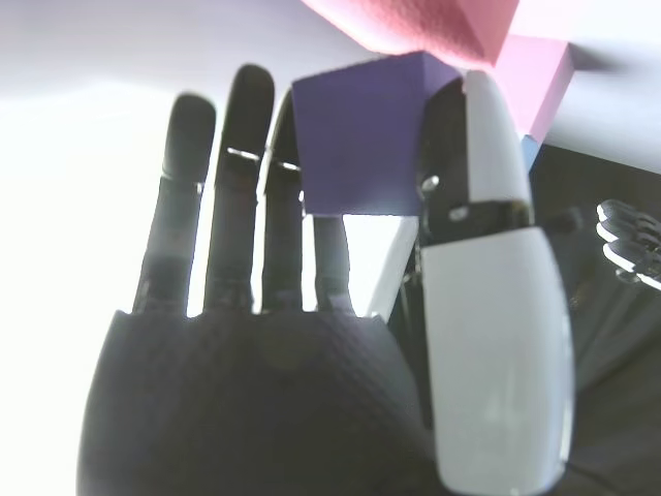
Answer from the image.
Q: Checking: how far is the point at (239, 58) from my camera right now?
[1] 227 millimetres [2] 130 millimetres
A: 1
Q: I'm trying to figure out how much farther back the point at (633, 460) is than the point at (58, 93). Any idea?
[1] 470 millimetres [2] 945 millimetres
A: 1
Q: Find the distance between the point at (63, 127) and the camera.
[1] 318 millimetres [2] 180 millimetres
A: 2
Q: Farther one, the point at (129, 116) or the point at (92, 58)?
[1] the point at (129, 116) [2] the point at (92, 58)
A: 1
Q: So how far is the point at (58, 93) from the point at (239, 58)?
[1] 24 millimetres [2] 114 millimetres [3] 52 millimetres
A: 2
